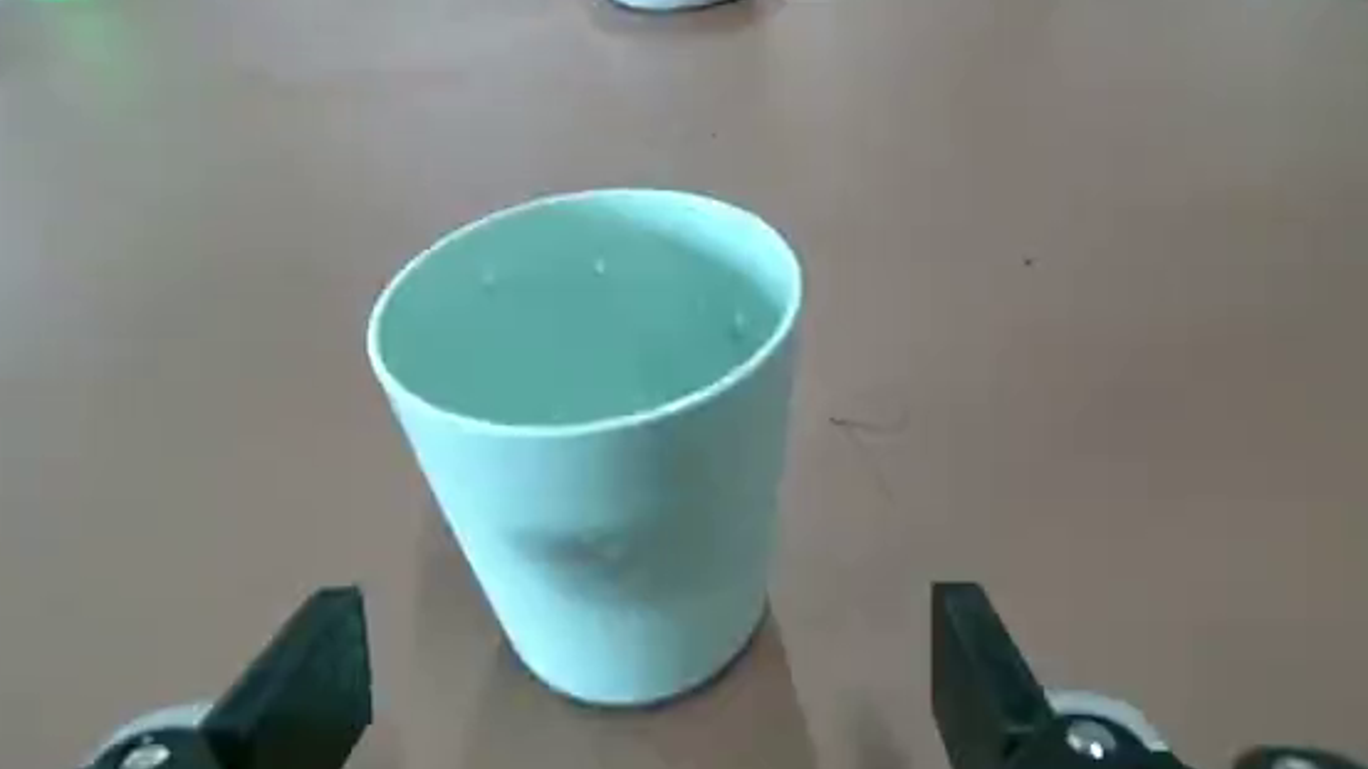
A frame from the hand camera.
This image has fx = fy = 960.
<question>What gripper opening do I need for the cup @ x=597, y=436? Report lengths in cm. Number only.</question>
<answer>6.6</answer>
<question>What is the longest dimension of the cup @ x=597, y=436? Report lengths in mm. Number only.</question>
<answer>101</answer>
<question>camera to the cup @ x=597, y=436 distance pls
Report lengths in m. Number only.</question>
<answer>0.140</answer>
